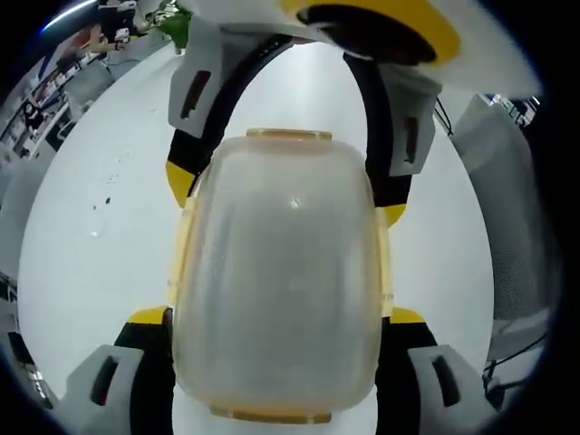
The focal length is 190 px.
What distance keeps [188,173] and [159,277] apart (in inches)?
4.61

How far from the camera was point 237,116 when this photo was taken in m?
0.246

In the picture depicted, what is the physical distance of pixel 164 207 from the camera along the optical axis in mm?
185

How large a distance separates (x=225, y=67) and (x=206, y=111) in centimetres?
2.6

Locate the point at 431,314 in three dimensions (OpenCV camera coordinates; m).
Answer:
(0.153, 0.098, 0.138)

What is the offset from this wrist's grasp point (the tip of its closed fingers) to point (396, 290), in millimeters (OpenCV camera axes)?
(108, 16, 28)

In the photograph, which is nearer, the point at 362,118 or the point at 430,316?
the point at 430,316

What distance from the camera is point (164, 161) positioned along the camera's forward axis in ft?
0.700

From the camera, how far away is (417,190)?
7.84 inches

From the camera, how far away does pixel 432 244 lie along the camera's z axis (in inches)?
6.70

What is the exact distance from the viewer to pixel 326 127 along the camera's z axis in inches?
9.31

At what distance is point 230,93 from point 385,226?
0.118 metres

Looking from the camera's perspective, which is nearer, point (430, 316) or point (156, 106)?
point (430, 316)

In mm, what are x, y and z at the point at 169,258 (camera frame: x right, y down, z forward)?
(-114, 38, 163)

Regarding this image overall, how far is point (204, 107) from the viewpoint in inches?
3.04

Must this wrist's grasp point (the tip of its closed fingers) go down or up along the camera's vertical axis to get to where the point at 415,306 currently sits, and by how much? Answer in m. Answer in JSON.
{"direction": "down", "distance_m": 0.035}

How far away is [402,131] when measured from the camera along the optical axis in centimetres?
7.1

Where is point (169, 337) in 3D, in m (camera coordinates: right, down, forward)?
(-0.056, 0.057, 0.068)

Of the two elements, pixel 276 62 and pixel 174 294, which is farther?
pixel 276 62

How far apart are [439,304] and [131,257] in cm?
34.0

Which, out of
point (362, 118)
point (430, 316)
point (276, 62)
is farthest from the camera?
point (276, 62)

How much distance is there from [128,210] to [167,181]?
0.221 feet

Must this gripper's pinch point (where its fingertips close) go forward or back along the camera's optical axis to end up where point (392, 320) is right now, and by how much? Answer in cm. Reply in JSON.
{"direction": "back", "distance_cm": 4.7}

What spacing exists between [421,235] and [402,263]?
46 millimetres

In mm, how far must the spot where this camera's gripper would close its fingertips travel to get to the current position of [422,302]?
147

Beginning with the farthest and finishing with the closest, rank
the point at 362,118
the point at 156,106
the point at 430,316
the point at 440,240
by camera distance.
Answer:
the point at 156,106 > the point at 362,118 > the point at 440,240 > the point at 430,316

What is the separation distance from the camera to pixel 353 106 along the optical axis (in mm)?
265
